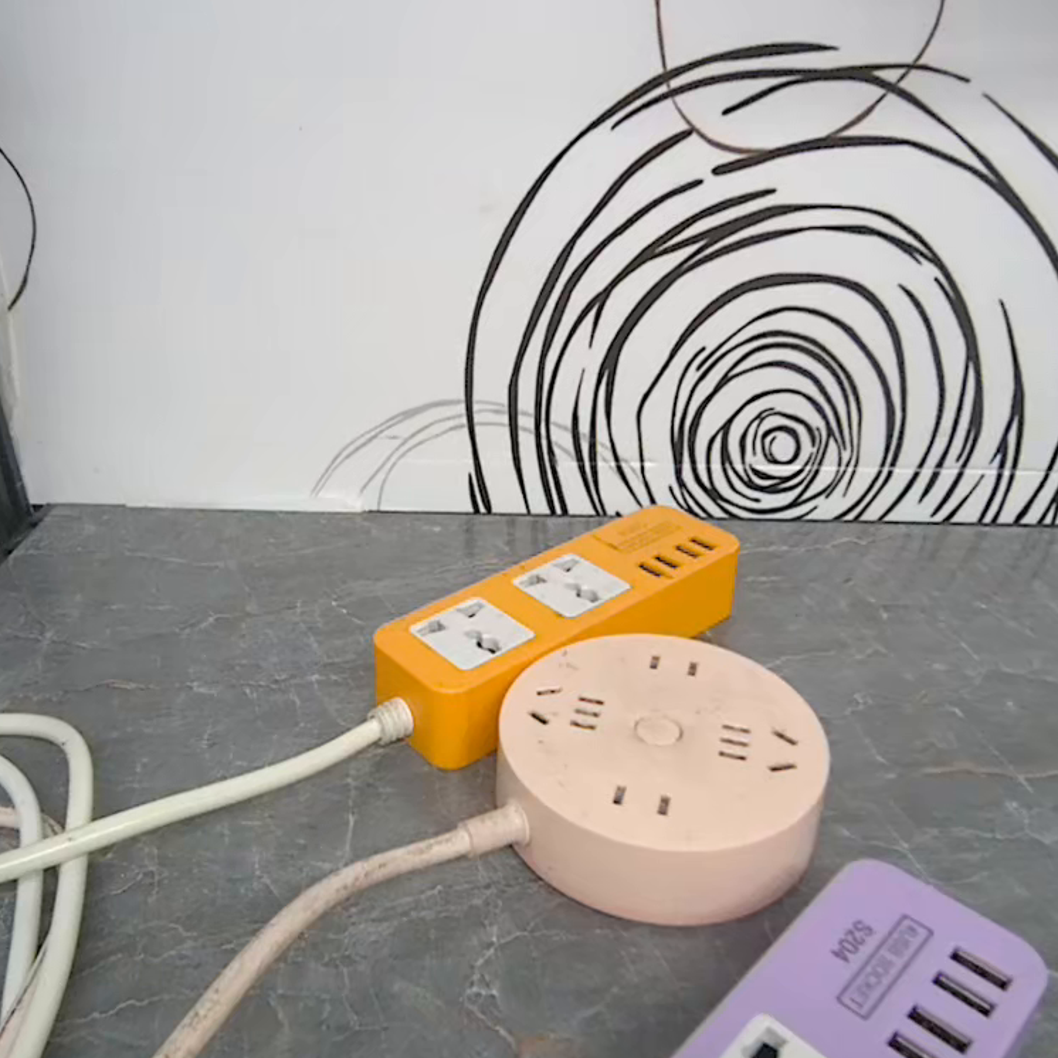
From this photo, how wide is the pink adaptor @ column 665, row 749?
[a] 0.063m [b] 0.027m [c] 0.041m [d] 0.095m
d
